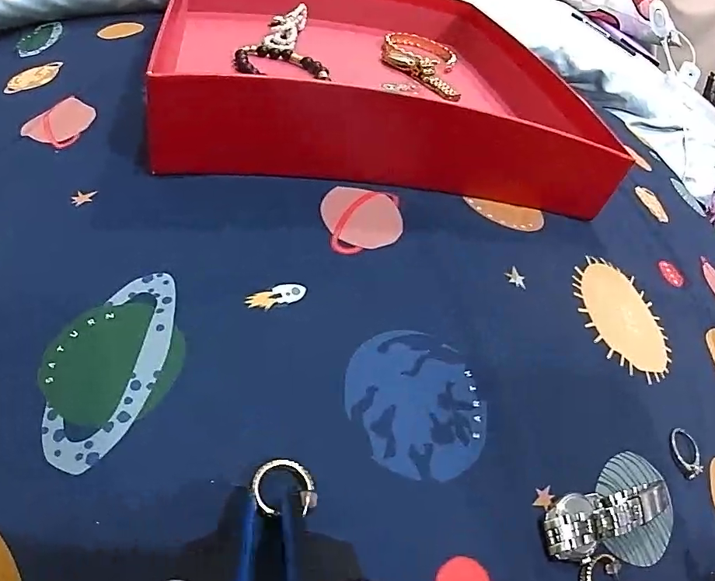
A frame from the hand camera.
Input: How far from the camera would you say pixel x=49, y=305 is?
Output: Roughly 5 inches
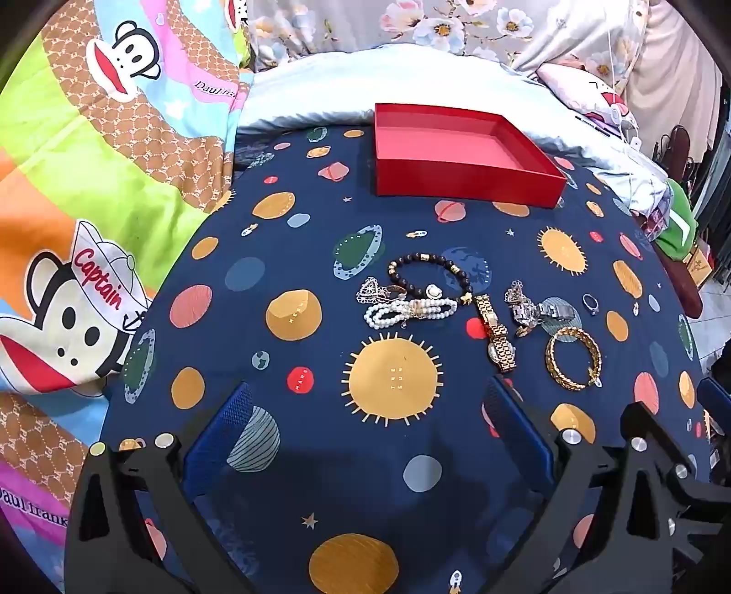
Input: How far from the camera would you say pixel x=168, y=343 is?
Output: Roughly 8 inches
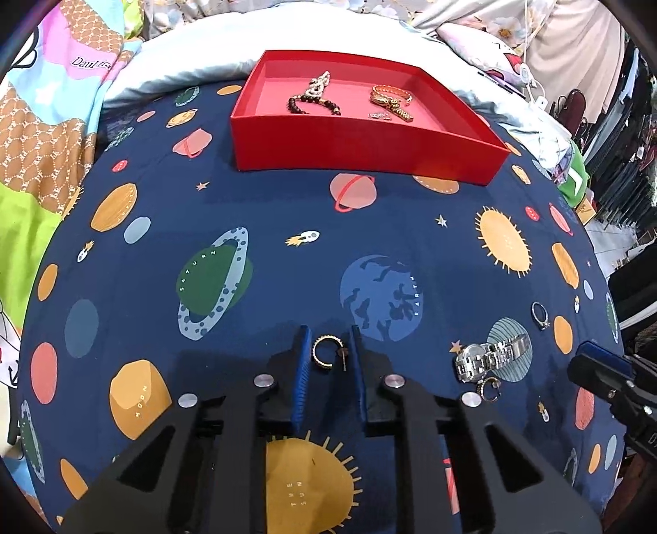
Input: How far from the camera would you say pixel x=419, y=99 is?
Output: Roughly 12 inches
